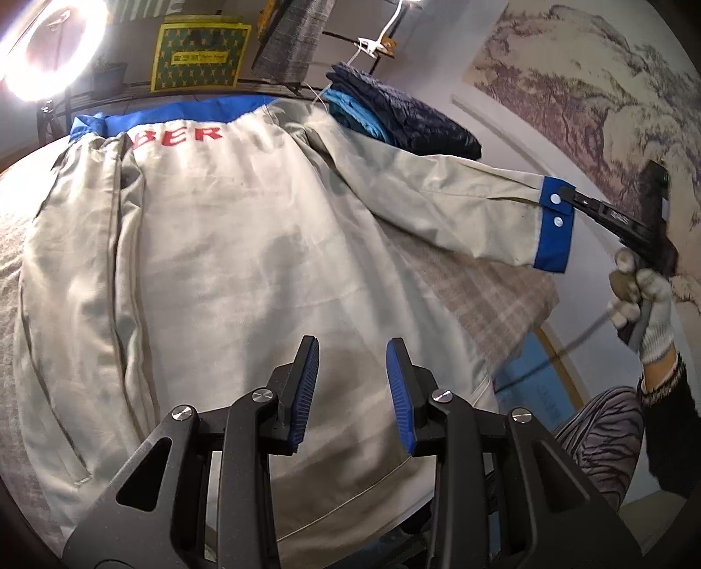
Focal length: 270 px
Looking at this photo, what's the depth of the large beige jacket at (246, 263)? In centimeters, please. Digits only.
23
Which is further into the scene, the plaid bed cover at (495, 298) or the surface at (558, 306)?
surface at (558, 306)
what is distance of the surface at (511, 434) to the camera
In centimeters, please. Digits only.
6
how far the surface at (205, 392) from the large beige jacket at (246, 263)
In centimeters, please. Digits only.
12
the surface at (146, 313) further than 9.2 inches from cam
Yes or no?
no
